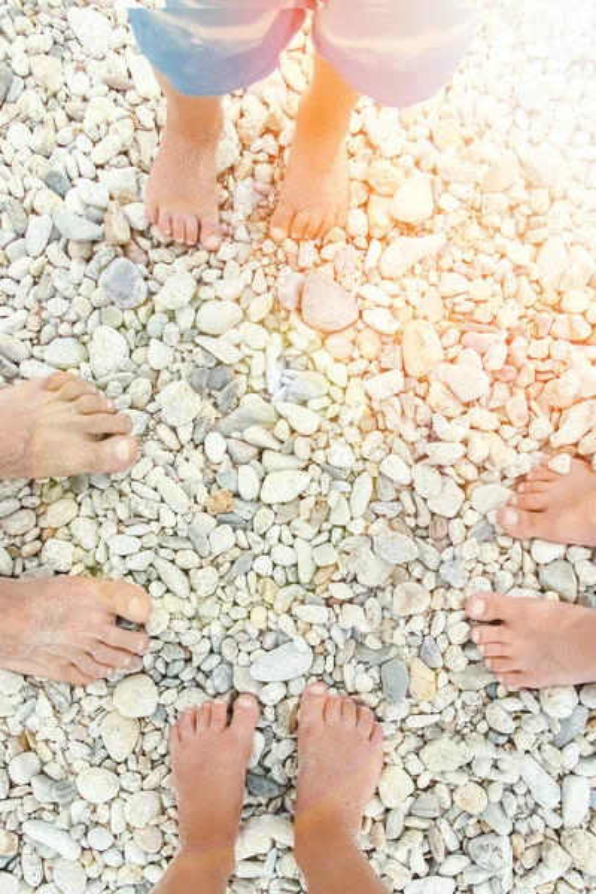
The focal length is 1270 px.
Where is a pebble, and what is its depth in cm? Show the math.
Position in the image: (283, 663)
Endpoints: (251, 675), (312, 651)
Size in the image = sqrt((312 - 251)^2 + (675 - 651)^2) = 66 px
Actual size ≈ 6.7 cm
Depth = focal length * actual size / size in the image = 1270 * 6.7 / 66 = 128.9 cm
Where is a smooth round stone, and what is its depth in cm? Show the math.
Position in the image: (327, 304)
Endpoints: (306, 280), (346, 327)
Size in the image = sqrt((346 - 306)^2 + (327 - 280)^2) = 62 px
Actual size ≈ 6.3 cm
Depth = focal length * actual size / size in the image = 1270 * 6.3 / 62 = 129.0 cm
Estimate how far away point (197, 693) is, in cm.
132.0
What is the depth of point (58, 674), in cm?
129.8
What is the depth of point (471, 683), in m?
1.306
